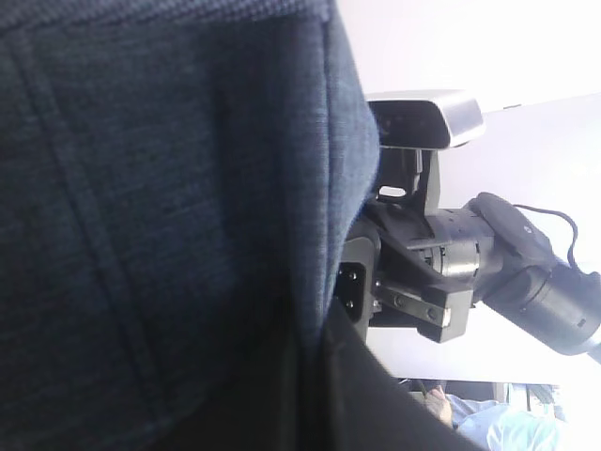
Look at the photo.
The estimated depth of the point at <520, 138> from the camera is 78 centimeters.
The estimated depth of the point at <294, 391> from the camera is 8 centimeters.
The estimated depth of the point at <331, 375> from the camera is 8 centimeters.
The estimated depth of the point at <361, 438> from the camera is 6 centimeters.
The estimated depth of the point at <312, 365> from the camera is 9 centimeters.
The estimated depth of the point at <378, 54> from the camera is 70 centimeters.
